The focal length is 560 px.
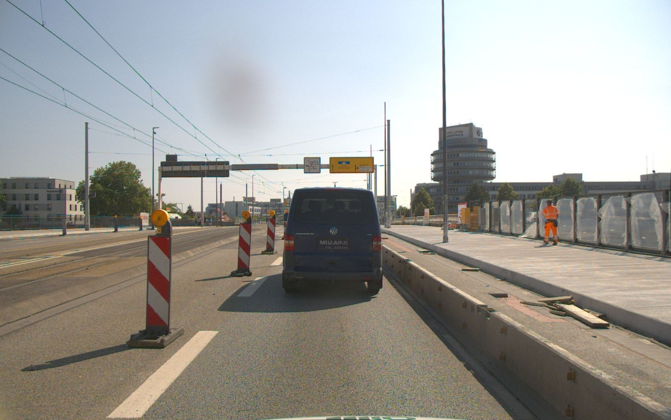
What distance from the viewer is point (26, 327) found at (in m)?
7.15

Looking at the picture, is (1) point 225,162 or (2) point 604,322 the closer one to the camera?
(2) point 604,322

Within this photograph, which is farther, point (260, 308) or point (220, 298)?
point (220, 298)

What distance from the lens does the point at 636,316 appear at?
818cm

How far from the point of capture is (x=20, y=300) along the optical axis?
8320 mm

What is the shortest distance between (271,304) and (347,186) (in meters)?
2.46

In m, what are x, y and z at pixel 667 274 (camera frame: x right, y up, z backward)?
(6.83, -1.35, -11.80)

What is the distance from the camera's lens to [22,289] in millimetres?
9544

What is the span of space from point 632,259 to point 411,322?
9.70m

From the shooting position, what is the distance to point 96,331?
23.0ft

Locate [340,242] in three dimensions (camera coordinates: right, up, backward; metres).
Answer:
(-0.01, -0.59, -9.86)

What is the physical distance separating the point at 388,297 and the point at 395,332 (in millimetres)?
2997

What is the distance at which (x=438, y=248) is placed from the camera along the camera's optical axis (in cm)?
2316

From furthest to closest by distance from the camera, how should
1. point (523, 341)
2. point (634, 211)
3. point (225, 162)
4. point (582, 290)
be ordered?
point (225, 162) → point (634, 211) → point (582, 290) → point (523, 341)

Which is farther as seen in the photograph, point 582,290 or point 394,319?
point 582,290

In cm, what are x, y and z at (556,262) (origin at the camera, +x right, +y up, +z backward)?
(569, -140, -1491)

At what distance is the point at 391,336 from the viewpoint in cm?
713

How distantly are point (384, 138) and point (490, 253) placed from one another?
39.8 meters

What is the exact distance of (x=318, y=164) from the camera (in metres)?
74.2

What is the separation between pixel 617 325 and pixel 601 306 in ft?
3.25

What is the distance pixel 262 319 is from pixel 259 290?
287cm

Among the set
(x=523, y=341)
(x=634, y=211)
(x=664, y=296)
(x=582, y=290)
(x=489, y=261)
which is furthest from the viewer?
(x=634, y=211)

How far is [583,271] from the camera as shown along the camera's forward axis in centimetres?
1282
